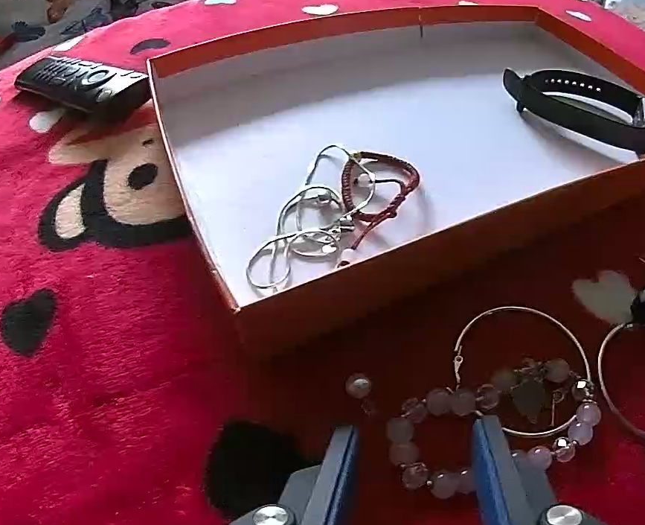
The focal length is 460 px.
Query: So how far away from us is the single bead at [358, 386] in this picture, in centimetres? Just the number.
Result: 13.7
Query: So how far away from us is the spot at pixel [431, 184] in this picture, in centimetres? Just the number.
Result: 19.5
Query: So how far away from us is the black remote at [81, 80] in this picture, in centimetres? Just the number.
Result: 25.9
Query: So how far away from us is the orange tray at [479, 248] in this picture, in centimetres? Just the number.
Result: 15.4
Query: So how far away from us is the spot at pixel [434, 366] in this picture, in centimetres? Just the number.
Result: 14.1
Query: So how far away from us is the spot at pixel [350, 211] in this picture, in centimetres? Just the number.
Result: 18.1
